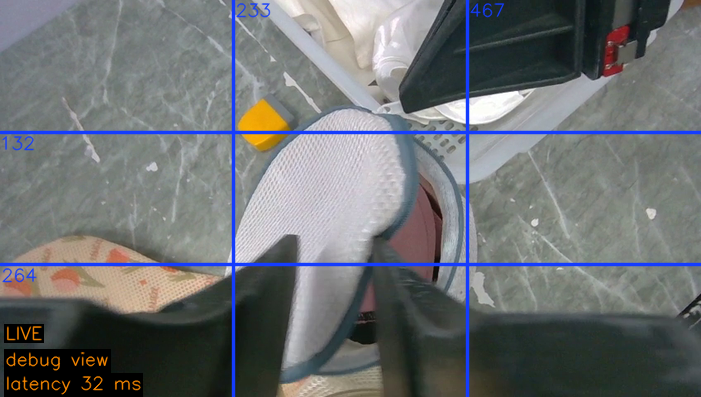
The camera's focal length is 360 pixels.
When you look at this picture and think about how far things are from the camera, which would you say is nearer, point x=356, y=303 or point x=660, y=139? Point x=356, y=303 is in front.
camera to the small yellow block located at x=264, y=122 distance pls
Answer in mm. Estimated at 366 millimetres.
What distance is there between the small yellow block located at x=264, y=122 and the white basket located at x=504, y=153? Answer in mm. About 232 millimetres apart.
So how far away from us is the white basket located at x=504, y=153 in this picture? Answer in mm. Estimated at 251 millimetres.
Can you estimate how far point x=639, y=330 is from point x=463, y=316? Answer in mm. It's about 39 millimetres.
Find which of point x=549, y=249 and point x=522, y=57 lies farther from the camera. Point x=549, y=249 is the farther one.
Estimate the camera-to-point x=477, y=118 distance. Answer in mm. 342 millimetres from the camera.
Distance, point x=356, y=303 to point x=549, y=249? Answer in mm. I get 267 millimetres.
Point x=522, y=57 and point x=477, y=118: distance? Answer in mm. It comes to 184 millimetres.
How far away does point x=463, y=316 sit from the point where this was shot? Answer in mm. About 70 millimetres from the camera.
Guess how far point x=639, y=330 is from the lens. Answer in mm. I'd say 33 millimetres.
